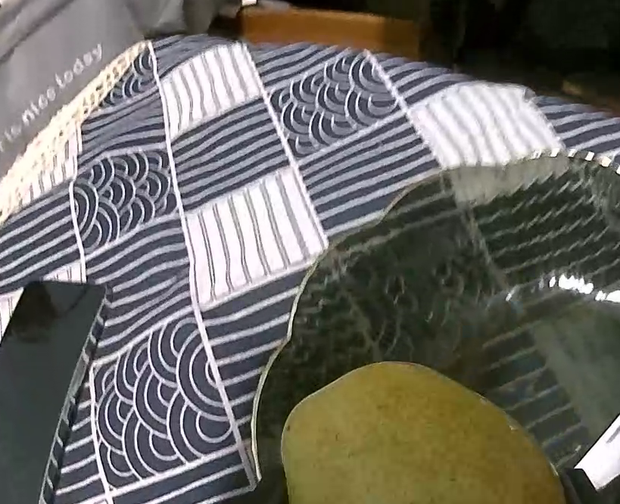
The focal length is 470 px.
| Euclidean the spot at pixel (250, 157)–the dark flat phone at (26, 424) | 7.9 inches. |
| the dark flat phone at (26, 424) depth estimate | 8.1 inches. |
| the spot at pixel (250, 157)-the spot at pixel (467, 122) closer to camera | The spot at pixel (467, 122). |
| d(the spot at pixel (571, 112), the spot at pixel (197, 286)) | 9.5 inches. |
